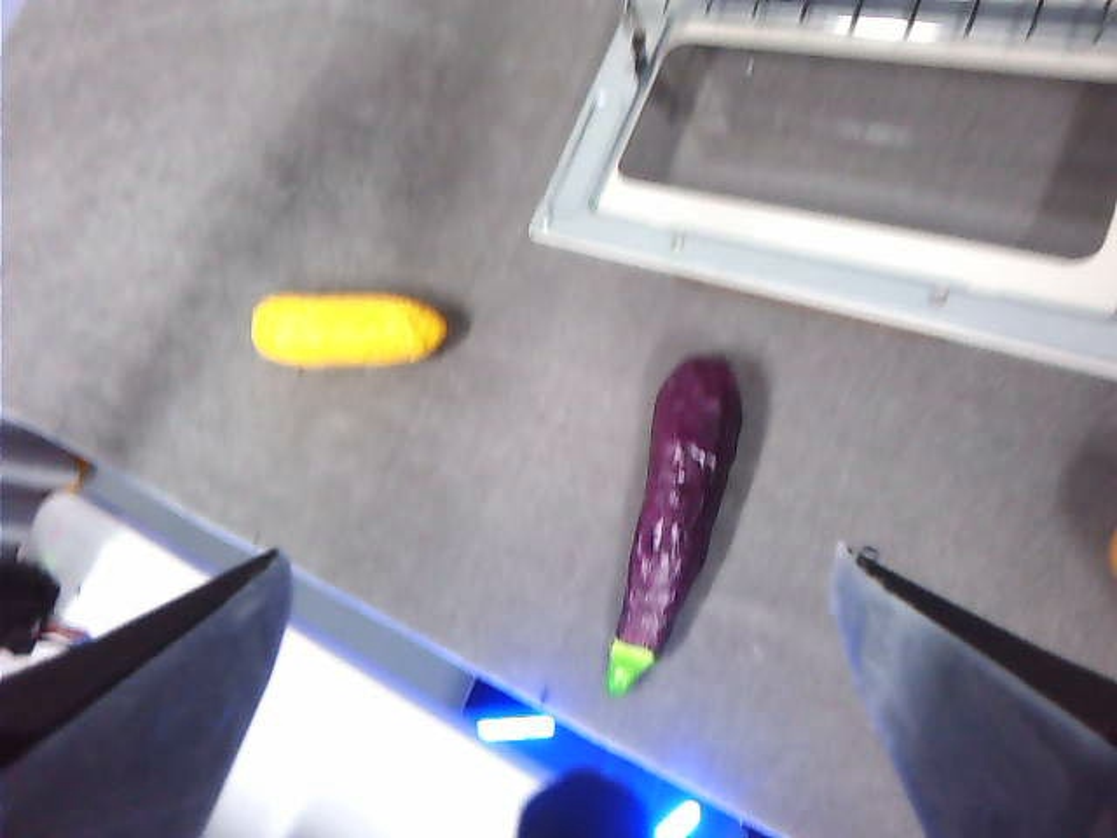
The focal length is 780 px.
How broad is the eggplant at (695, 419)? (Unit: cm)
Approx. 3.5 cm
